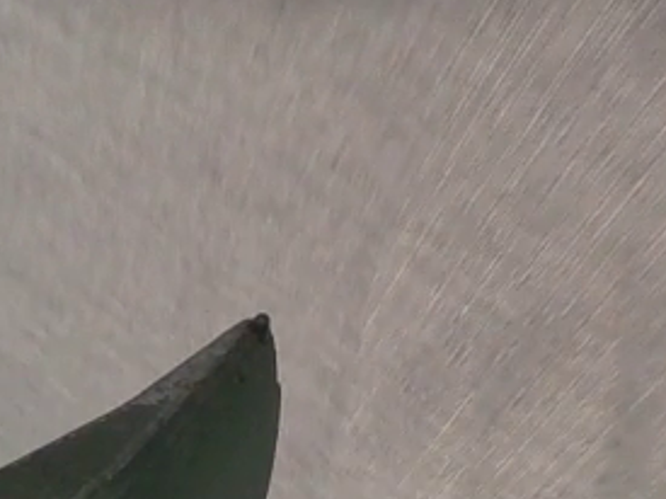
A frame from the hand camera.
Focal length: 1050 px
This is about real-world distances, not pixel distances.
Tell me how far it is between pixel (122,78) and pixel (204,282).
~4.8 centimetres

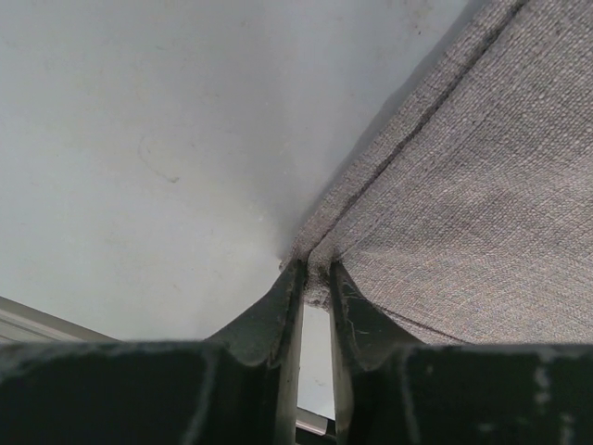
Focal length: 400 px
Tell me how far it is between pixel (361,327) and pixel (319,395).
~17.9 centimetres

